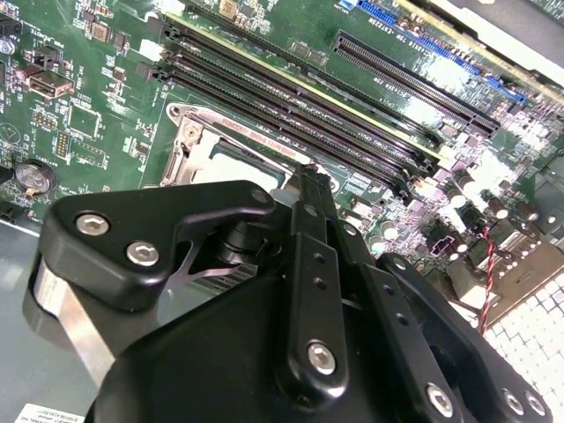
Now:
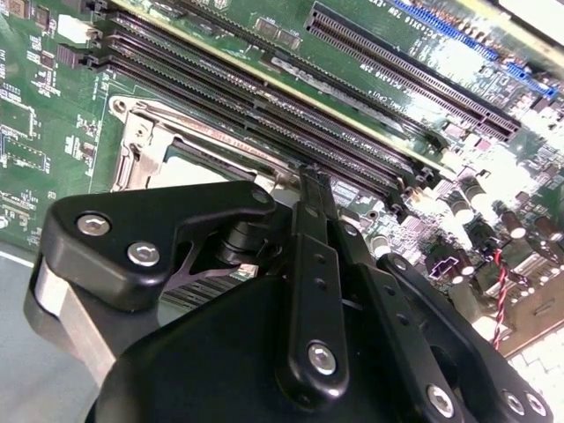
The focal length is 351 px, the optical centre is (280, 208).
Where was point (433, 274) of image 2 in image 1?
[433, 252]
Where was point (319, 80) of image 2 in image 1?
[342, 90]
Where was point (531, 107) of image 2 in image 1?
[508, 111]
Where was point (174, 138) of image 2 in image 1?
[220, 138]
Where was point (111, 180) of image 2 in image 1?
[161, 174]
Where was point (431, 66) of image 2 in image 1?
[429, 79]
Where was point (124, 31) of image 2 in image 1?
[186, 51]
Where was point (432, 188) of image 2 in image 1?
[431, 176]
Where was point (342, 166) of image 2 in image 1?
[358, 161]
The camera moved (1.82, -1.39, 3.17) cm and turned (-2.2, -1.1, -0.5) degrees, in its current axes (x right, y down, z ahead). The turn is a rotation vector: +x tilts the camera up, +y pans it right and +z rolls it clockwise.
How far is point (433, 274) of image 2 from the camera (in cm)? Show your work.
Same point in image 1: (433, 252)
Lens distortion: small
Corrected for the turn = (433, 252) rotated by (2.2, 1.1, 0.5) degrees = (440, 240)
Shift in y = 240 - 274 = -34 px
Pixels from centre = 240 - 208 = 32 px
Depth = (focal length · move down - pixels from centre · move ahead) / shift = (351 · (-1.39) - 32 · 3.17) / (-34) = (-487.89 - 101.44) / (-34) = -589.33 / (-34) = 17.3 cm
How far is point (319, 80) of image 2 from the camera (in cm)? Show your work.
Same point in image 1: (342, 90)
Lens distortion: small
Corrected for the turn = (342, 90) rotated by (2.2, 1.1, 0.5) degrees = (351, 75)
Shift in x = 351 - 319 = 32 px
Pixels from centre = 351 - 280 = 71 px
Depth = (focal length · move right - pixels from centre · move ahead) / shift = (351 · 1.82 - 71 · 3.17) / 32 = (638.82 - 225.07) / 32 = 413.75 / 32 = 12.9 cm
